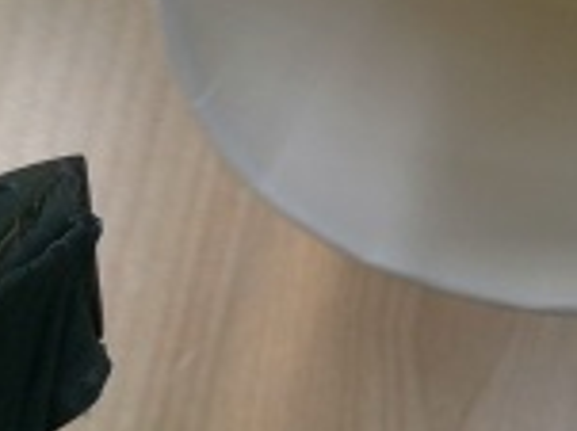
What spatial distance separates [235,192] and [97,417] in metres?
0.054

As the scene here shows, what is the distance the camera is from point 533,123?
10.8cm

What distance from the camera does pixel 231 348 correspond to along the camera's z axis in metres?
0.177

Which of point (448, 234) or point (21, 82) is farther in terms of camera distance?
point (21, 82)

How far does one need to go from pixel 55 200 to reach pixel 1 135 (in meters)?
0.101

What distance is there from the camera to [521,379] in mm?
181

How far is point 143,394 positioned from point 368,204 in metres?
0.088

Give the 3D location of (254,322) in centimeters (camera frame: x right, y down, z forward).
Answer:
(-0.7, 2.3, 17.8)

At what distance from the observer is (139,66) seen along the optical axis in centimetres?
18.7

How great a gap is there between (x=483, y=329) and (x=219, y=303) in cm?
5.8

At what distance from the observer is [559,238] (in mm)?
102

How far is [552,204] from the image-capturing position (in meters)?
0.104

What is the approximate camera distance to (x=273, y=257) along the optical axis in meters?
0.181

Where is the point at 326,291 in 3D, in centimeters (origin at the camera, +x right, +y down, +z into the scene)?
(0.9, 1.6, 18.1)

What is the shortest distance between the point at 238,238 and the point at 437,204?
82 millimetres

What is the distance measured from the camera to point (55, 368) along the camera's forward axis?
0.286 feet

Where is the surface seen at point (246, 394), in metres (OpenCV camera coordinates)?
(-0.008, 0.037, 0.175)

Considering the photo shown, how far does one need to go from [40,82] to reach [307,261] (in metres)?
0.070

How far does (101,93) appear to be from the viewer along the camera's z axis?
185 millimetres
